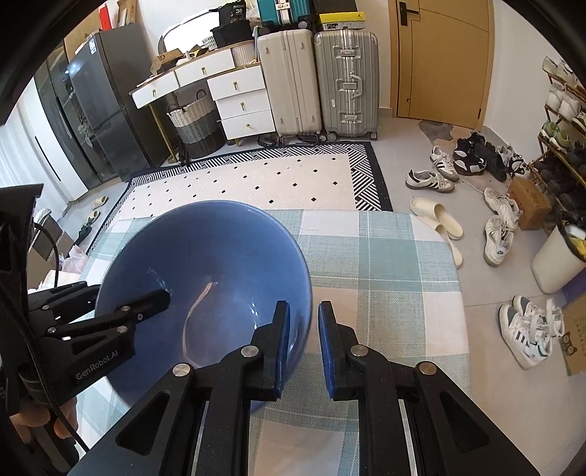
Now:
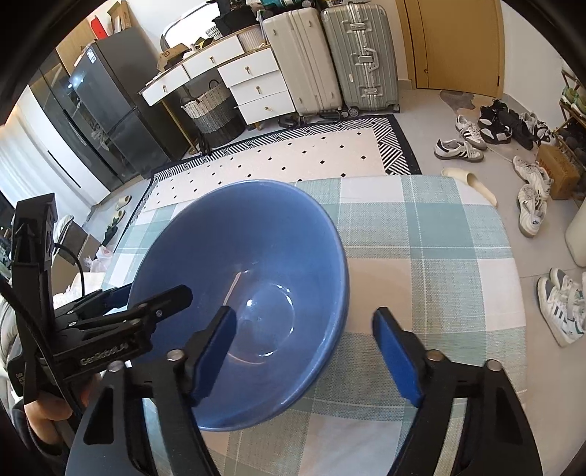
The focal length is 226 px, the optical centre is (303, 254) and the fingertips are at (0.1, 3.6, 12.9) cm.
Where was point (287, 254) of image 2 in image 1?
[253, 271]
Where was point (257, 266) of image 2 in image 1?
[225, 279]
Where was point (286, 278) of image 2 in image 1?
[251, 293]
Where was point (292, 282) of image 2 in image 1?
[257, 297]
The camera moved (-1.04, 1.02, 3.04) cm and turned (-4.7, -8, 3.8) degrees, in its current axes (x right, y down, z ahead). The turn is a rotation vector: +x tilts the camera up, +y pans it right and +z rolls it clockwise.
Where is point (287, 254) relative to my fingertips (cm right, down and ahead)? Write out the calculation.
In image 1: (253, 271)
Lens distortion: small
Without the rotation = (253, 271) rotated by (4.7, 8, -3.8) degrees = (286, 254)
Disparity in x = 286 − 287 = -1 px, too small to triangulate
Depth ≈ 19.2 cm
Right of the camera = (x − centre x) × depth / focal length = (287 − 303) × 19.2 / 226 = -1.4 cm
Down from the camera = (y − centre y) × depth / focal length = (254 − 254) × 19.2 / 226 = 0.0 cm
From the fingertips = (right, down, depth) − fingertips = (-1.4, 0.0, 19.2) − (0.1, 3.6, 12.9) = (-1.5, -3.6, 6.3) cm
Between the fingers? no
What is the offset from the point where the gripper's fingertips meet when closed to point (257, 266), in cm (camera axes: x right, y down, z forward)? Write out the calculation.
In image 1: (225, 279)
Lens distortion: small
Without the rotation = (225, 279) rotated by (4.7, 8, -3.8) degrees = (260, 264)
Disparity in x = 260 − 257 = 3 px, too small to triangulate
Depth ≈ 21.3 cm
Right of the camera ≈ -4.5 cm
Down from the camera ≈ 1.1 cm
From the fingertips = (right, down, depth) − fingertips = (-4.5, 1.1, 21.3) − (0.1, 3.6, 12.9) = (-4.6, -2.5, 8.4) cm
Between the fingers? no
